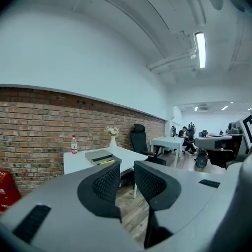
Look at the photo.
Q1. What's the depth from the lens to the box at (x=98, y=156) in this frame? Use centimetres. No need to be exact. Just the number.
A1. 63

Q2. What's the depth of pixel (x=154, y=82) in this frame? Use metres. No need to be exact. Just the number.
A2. 1.88

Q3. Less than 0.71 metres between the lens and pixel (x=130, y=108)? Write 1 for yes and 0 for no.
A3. 0

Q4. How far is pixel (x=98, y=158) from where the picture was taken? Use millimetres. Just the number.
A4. 609

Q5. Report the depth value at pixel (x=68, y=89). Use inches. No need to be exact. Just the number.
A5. 23

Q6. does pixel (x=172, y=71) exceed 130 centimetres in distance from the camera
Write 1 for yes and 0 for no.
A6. 1

